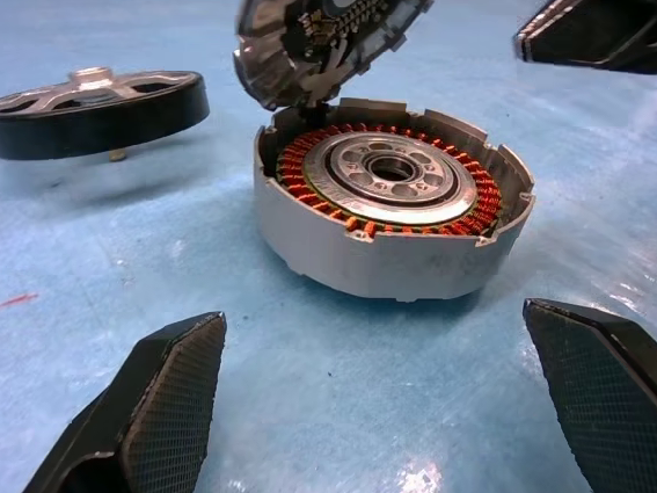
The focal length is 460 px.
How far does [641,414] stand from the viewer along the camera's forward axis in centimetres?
6.5

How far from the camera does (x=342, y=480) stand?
0.329 feet

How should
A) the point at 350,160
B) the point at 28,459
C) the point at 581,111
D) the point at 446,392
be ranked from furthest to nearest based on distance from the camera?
the point at 581,111 > the point at 350,160 > the point at 446,392 > the point at 28,459

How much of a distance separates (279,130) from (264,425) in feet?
0.334

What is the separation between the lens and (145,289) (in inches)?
5.49

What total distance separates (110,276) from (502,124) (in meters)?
0.233

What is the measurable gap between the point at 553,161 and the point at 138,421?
244mm

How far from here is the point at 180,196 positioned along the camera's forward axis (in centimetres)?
17.9

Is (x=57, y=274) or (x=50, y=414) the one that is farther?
(x=57, y=274)

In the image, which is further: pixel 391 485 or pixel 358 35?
pixel 358 35

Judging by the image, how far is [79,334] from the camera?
0.124 metres

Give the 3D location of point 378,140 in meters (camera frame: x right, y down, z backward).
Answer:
(0.018, -0.039, -0.168)

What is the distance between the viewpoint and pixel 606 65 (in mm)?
100

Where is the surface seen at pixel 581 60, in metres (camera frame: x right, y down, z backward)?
(0.055, -0.041, -0.099)

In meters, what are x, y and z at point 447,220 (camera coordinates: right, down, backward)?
(0.036, -0.008, -0.138)

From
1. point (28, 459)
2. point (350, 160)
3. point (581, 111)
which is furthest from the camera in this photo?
point (581, 111)

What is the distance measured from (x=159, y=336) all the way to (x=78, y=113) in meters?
0.100

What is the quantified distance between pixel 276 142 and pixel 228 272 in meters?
0.050

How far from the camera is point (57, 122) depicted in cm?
14.7

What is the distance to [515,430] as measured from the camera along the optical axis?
0.114 meters

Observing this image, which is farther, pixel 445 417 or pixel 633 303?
pixel 633 303

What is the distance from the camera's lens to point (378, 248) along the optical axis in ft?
0.401

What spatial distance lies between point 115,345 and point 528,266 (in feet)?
0.473
